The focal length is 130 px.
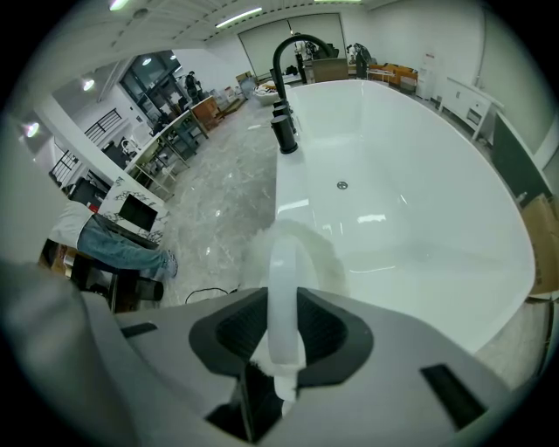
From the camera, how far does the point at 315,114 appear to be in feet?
2.800

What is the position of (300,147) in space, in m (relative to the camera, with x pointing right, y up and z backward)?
(0.045, 0.196, -0.308)

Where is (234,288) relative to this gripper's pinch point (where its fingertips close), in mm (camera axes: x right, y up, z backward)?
(-295, -359, -653)

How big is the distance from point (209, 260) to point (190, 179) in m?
1.425

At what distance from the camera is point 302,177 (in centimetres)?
22.9

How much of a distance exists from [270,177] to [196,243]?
0.868m

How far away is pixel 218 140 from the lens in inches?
81.68

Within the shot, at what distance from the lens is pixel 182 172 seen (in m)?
1.941

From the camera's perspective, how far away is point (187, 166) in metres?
1.903

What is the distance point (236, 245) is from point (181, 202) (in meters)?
1.183

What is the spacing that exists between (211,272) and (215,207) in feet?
1.999

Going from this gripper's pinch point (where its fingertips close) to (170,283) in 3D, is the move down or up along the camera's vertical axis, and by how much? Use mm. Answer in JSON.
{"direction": "down", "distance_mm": 490}

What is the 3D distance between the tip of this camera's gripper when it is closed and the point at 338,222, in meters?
0.621

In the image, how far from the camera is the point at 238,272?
799mm

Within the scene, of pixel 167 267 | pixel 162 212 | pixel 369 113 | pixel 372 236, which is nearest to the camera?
pixel 372 236

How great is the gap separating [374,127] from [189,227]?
1.824 meters

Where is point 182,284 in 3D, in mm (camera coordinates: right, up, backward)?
(-835, -506, -887)

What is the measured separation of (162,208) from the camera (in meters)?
1.319

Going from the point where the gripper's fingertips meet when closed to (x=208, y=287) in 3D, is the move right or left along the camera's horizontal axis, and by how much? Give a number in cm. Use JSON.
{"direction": "left", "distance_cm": 51.9}

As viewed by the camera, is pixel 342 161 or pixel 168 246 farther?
pixel 168 246

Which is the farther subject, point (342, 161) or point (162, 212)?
point (162, 212)

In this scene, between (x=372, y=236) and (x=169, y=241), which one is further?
(x=169, y=241)

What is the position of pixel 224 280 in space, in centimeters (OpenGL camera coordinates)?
(-39.1, -38.4, -80.3)

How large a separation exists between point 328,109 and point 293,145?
934 mm

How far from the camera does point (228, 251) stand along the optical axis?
35.44 inches

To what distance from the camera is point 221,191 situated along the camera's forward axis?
1.249 m

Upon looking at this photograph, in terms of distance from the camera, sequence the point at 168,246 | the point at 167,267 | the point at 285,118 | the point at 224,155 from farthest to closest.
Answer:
the point at 224,155
the point at 168,246
the point at 167,267
the point at 285,118
